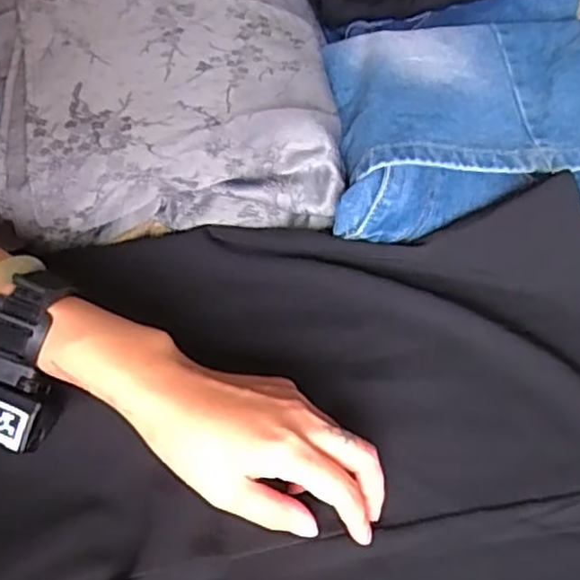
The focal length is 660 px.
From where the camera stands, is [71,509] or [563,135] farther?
[563,135]

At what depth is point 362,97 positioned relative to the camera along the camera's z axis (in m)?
0.500

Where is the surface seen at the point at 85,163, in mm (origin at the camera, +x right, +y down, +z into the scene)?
(-133, -83, 428)

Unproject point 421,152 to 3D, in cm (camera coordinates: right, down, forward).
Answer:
(9.3, -9.7, 45.3)

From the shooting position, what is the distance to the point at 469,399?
0.428 m

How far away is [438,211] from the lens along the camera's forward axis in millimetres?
460

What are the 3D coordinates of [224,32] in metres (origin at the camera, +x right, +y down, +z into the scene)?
(-0.049, -0.192, 0.478)

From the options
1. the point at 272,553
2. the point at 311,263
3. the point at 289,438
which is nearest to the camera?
the point at 289,438

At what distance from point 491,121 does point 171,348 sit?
1.000ft

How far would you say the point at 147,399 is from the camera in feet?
1.177

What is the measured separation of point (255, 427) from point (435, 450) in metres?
0.132

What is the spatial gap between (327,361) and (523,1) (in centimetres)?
41.4

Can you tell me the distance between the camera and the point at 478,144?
18.93 inches

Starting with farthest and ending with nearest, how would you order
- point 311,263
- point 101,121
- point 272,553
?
1. point 311,263
2. point 101,121
3. point 272,553

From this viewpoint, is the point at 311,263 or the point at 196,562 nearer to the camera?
the point at 196,562

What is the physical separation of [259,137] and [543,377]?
0.821ft

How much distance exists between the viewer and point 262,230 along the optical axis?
49.5cm

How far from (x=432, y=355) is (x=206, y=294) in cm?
16.7

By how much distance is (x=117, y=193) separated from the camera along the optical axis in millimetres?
454

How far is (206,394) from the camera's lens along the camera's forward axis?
36.1cm

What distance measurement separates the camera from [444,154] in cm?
45.9

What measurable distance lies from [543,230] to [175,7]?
0.312m

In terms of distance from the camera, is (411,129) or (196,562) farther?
(411,129)
